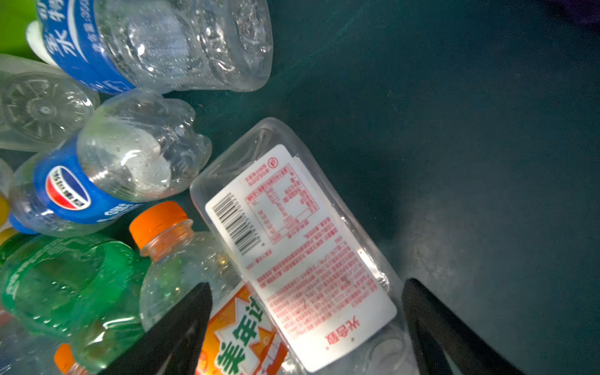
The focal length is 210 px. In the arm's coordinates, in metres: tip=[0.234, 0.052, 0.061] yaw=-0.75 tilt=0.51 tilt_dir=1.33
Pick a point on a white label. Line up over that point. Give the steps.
White label: at (302, 246)
Going straight down, the gripper lands at: (300, 291)
Offset right in the image ≈ 0.001 m
Offset up in the image ≈ 0.018 m
Image right, in the arm's axes = (cos(yaw), sin(yaw)) = (cos(-0.75), sin(-0.75)) = (0.732, -0.682)
Image up, in the arm's axes = (-sin(yaw), cos(yaw)) = (0.682, 0.732)
Move = offset right × image right + offset up × image up = 0.001 × (0.732, -0.682) + 0.018 × (0.682, 0.732) = (0.013, 0.012) m
New position = tip + move = (0.234, 0.052) + (0.013, 0.012) = (0.247, 0.064) m
Length of the move = √(0.013² + 0.012²) = 0.018 m
Lined up already (within 0.02 m)? 0.018 < 0.02, so yes
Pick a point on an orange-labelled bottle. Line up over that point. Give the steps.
Orange-labelled bottle: at (240, 337)
Going straight down, the gripper lands at: (300, 291)
Offset right in the image ≈ -0.028 m
Offset up in the image ≈ -0.022 m
Image right, in the arm's axes = (cos(yaw), sin(yaw)) = (cos(-0.75), sin(-0.75)) = (0.732, -0.682)
Image up, in the arm's axes = (-sin(yaw), cos(yaw)) = (0.682, 0.732)
Move = offset right × image right + offset up × image up = -0.028 × (0.732, -0.682) + (-0.022) × (0.682, 0.732) = (-0.036, 0.003) m
New position = tip + move = (0.234, 0.052) + (-0.036, 0.003) = (0.198, 0.055) m
Length of the move = √((-0.036)² + 0.003²) = 0.036 m
Lined up already (within 0.02 m)? 0.036 ≥ 0.02, so no
